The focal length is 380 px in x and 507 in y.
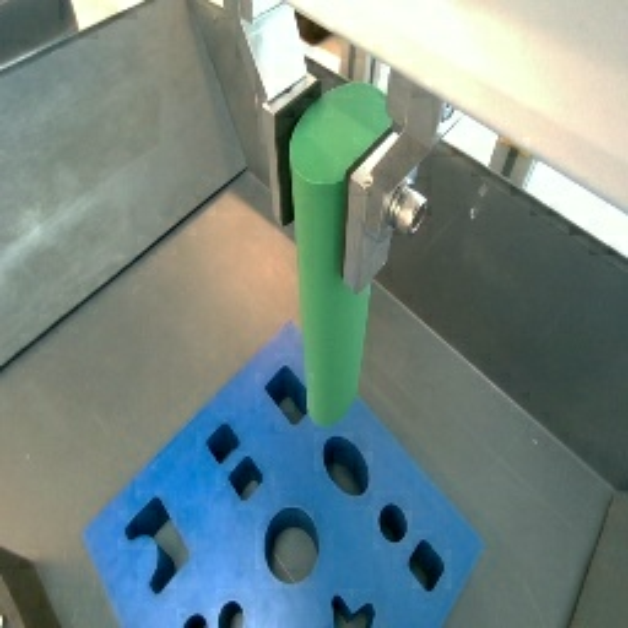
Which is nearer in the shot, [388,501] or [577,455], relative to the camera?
[388,501]

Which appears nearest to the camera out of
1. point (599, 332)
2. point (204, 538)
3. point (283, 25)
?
point (283, 25)

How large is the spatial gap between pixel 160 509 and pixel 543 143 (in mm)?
353

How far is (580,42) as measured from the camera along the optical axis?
0.056m

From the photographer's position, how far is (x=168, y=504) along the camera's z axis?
0.319m

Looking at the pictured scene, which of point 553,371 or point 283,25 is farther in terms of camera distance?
point 553,371

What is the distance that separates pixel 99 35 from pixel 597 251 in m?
0.559

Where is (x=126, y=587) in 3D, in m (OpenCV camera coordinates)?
(-0.139, 0.158, 0.291)

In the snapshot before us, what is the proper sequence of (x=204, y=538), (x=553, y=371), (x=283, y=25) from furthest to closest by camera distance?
(x=553, y=371), (x=204, y=538), (x=283, y=25)

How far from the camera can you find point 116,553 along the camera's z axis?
302 millimetres

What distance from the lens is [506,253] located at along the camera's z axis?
1.217 ft

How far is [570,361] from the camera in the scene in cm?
36.4

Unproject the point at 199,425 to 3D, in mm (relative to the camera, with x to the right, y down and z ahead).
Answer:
(-98, 77, 350)

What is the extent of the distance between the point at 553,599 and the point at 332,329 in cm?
31.9

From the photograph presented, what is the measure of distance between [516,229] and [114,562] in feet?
1.347

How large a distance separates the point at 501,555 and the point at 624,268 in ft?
0.701

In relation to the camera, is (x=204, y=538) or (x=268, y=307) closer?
(x=204, y=538)

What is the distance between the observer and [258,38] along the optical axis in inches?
4.59

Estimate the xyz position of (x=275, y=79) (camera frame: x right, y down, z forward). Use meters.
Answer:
(-0.010, -0.057, 0.124)

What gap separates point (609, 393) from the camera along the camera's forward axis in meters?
0.349

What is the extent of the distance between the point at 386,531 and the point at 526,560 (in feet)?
0.426

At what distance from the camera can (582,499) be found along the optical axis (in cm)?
37.0

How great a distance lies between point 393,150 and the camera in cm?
10.8
